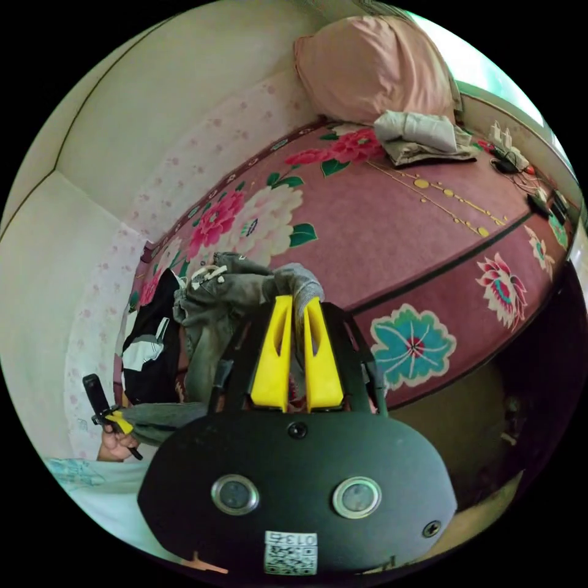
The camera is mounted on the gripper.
- estimated depth of the surface at (330, 280): 15.8in
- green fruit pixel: No green fruit in view
- closer: the bed seen at (429, 208) or the surface at (170, 180): The bed seen at (429, 208)
